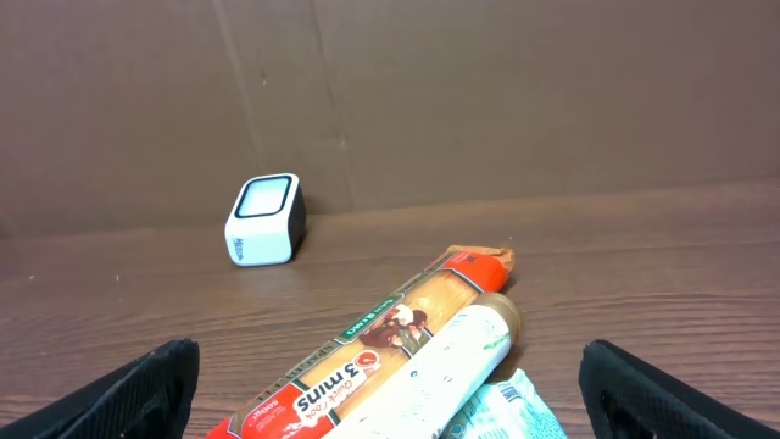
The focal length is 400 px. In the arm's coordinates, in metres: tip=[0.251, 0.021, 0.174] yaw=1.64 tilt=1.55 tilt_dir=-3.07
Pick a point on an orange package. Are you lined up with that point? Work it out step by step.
Orange package: pixel (305, 404)
Where the gripper would land if lowered vertically: below the picture
Offset right in the picture ~ -0.077 m
Offset up in the picture ~ 0.114 m
Picture right, in the arm's axes = (cos(yaw), sin(yaw)) = (cos(1.64), sin(1.64)) = (-0.069, 0.998)
Picture up, in the arm's axes = (-sin(yaw), cos(yaw)) = (-0.998, -0.069)
Move = offset right * picture right + offset up * picture up = -0.077 * (-0.069, 0.998) + 0.114 * (-0.998, -0.069) = (-0.108, -0.085) m
Goal = tip + move = (0.251, 0.021) + (-0.108, -0.085) = (0.143, -0.064) m
Distance to move = sqrt((-0.108)**2 + (-0.085)**2) = 0.137 m
Lined up (within 0.02 m)? 0.137 >= 0.02, so no
